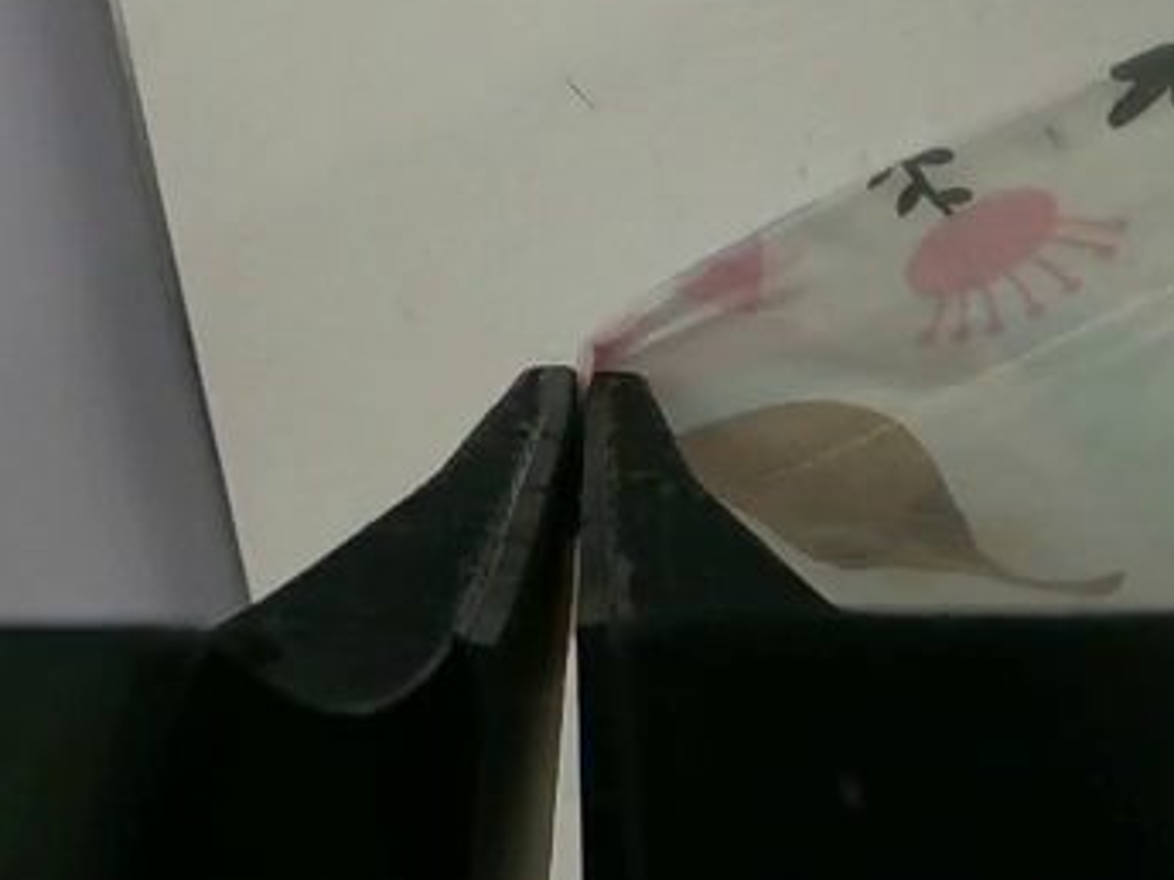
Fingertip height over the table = 12.8 inches
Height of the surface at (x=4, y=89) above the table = 2.3 inches
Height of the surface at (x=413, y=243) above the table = 0.0 inches
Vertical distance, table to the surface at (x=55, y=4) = 0.8 inches
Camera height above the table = 18.3 inches
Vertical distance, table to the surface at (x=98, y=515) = 1.7 inches
